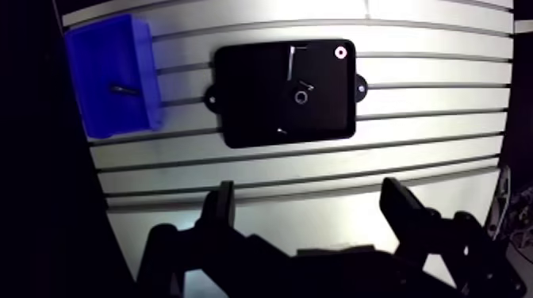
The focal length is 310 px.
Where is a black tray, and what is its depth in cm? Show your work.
Position in the image: (254, 119)
Edge pixels: (202, 99), (367, 85)
Span in the image = √((367 − 202)² + (99 − 85)²) = 166 px
Actual span ≈ 24.7 cm
Depth = focal length × actual span / span in the image = 310 × 24.7 / 166 = 46.1 cm
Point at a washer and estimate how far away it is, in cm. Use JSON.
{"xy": [341, 52], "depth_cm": 41.4}
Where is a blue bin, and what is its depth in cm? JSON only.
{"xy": [147, 70], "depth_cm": 38.0}
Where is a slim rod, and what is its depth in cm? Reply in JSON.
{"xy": [290, 62], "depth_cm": 41.5}
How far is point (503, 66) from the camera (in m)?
0.419
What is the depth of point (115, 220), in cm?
50.9
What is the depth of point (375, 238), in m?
0.541
